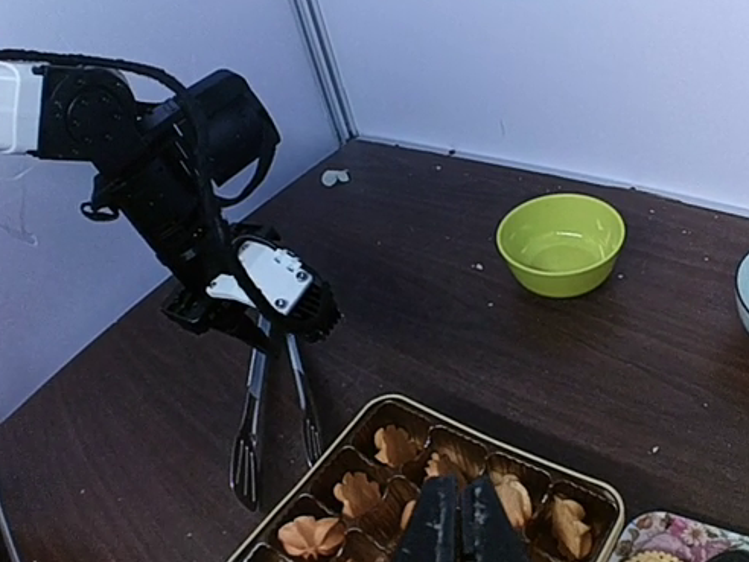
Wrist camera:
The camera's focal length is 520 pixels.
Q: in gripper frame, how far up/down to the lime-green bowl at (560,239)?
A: It's 12.7 centimeters down.
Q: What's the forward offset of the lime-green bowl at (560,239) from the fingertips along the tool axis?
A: Something like 38.0 centimeters.
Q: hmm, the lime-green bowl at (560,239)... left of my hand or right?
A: Right.
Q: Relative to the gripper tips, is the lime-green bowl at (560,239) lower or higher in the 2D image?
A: The lime-green bowl at (560,239) is higher in the 2D image.
